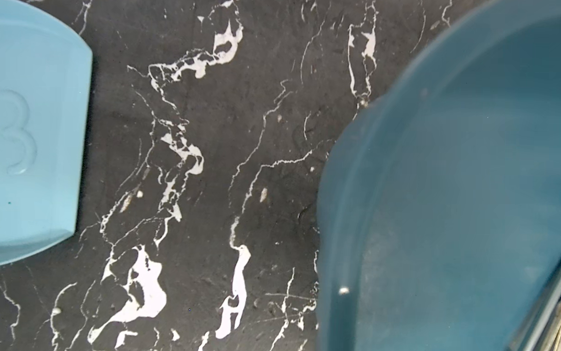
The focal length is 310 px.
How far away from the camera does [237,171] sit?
201mm

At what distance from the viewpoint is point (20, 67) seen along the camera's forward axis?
0.23 m

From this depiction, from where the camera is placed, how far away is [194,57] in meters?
0.22

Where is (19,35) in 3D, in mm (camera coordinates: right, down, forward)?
(-154, -77, 230)

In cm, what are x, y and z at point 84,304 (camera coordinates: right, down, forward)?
(-11.2, 7.3, 19.9)

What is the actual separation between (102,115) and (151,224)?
7.1cm

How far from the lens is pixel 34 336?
0.656ft

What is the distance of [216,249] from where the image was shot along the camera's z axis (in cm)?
19.4

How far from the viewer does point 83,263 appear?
0.668ft

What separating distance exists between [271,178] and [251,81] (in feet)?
0.20

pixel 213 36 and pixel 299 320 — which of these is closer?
pixel 299 320

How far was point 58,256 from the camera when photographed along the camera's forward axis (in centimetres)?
20.7

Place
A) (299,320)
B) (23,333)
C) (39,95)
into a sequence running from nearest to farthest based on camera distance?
(299,320) < (23,333) < (39,95)

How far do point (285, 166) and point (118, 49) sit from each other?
0.413 feet

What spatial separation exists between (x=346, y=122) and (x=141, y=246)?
0.14 m

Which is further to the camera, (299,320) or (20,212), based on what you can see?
(20,212)

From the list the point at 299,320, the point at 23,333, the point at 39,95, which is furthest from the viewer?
the point at 39,95

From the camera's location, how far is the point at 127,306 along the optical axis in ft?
0.64

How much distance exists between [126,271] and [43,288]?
1.87 inches

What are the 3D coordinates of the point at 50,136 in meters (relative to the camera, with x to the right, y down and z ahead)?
(-0.134, -0.020, 0.217)

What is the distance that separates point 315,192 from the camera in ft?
0.63

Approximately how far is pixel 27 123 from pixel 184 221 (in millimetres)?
108

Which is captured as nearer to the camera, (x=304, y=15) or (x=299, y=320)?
(x=299, y=320)
